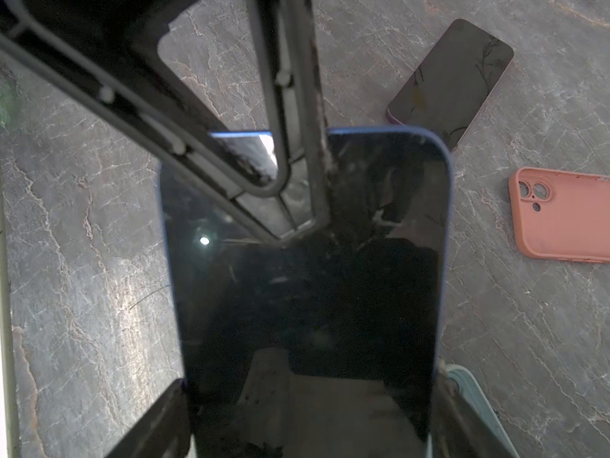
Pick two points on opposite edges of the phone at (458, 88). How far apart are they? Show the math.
Actual span ≈ 6.9 cm
Edges: (420, 64), (482, 104)
Span in the image = √((482 - 420)² + (104 - 64)²) = 74 px
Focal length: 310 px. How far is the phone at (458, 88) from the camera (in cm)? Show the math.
Depth = focal length · actual span / span in the image = 310 · 6.9 / 74 = 28.9 cm
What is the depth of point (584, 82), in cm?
32.9
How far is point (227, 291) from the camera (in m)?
0.09
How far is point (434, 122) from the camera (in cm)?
28.8
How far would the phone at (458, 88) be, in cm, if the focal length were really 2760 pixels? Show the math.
Depth = focal length · actual span / span in the image = 2760 · 6.9 / 74 = 257.4 cm
